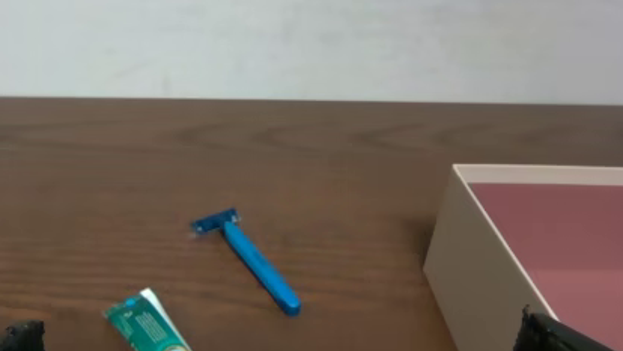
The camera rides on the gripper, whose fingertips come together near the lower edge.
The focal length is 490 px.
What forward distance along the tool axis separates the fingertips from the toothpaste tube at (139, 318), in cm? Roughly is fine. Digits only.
16

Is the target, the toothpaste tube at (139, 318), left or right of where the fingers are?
left

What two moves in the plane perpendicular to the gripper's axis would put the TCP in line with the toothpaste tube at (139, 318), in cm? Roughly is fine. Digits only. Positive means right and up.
(-8, -14)

